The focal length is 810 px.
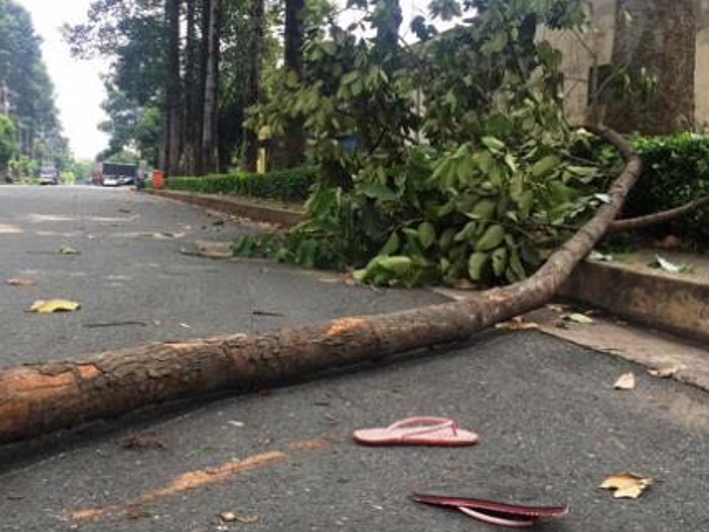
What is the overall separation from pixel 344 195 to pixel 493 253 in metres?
1.63

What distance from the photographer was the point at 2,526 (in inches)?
71.6

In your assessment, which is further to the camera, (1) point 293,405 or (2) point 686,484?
(1) point 293,405

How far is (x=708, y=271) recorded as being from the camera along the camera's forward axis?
14.7 ft

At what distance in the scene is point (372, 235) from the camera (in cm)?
599

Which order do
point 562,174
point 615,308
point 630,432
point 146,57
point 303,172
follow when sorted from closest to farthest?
point 630,432
point 615,308
point 562,174
point 303,172
point 146,57

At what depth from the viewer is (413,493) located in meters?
2.10

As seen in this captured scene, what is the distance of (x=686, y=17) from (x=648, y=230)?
7.79 feet

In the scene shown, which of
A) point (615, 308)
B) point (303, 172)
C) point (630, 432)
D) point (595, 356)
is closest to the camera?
point (630, 432)

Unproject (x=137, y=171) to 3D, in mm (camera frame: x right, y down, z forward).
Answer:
(-19705, -8647, 72389)

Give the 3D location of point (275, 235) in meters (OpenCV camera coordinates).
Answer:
(-0.75, -0.29, 7.61)

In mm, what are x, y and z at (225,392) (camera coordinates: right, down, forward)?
(-465, 455, 2881)

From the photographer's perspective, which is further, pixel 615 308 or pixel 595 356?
pixel 615 308

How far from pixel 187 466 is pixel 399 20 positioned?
5447mm

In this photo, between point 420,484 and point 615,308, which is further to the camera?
point 615,308

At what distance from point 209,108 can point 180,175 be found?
28.7ft

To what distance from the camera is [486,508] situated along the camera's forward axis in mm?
1995

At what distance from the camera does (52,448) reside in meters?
2.31

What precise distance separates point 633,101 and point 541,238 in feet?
8.12

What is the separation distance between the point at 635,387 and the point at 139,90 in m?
33.7

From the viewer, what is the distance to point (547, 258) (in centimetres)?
508

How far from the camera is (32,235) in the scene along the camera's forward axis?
881 centimetres

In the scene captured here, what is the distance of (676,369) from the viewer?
133 inches
